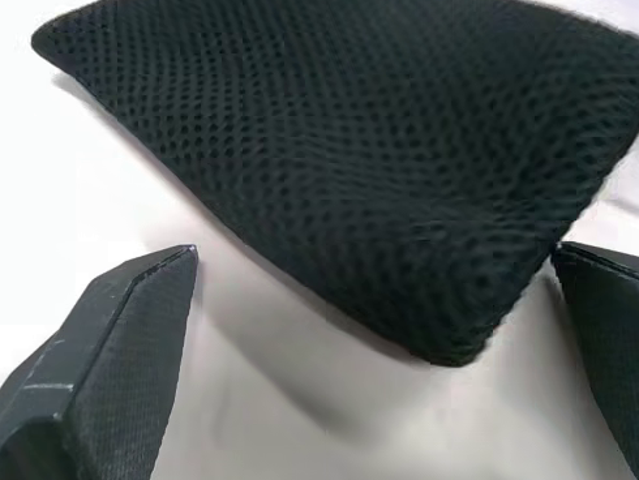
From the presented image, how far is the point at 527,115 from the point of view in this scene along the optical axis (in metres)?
0.10

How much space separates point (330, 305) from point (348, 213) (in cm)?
2.2

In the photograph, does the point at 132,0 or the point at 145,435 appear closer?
the point at 145,435

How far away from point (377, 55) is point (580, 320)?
0.242 feet

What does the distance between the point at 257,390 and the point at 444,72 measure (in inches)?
3.08

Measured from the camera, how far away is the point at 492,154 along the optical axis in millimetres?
100

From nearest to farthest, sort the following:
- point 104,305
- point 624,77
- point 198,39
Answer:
point 104,305 < point 624,77 < point 198,39

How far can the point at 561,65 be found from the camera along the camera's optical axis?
4.08 inches

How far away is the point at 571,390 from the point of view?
0.301 feet

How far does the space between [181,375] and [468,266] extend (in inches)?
2.19

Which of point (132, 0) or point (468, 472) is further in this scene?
point (132, 0)

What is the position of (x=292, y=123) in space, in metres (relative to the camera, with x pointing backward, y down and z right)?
(-0.112, -0.026, -0.006)

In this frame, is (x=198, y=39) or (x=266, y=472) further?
(x=198, y=39)

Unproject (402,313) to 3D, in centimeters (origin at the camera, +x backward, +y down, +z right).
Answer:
(-8.4, 1.2, 1.3)

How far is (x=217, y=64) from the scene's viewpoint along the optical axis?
127 millimetres

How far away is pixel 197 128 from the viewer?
11.4 cm

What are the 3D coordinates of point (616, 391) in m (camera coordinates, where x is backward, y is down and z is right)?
(-0.078, 0.023, 0.045)

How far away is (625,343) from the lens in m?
0.08

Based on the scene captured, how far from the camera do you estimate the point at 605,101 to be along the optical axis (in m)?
0.10

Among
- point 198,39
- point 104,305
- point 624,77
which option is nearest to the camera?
point 104,305

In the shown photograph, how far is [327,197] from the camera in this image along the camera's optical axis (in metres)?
0.09

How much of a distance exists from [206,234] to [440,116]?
5.7 cm

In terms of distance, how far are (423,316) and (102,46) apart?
0.361 feet
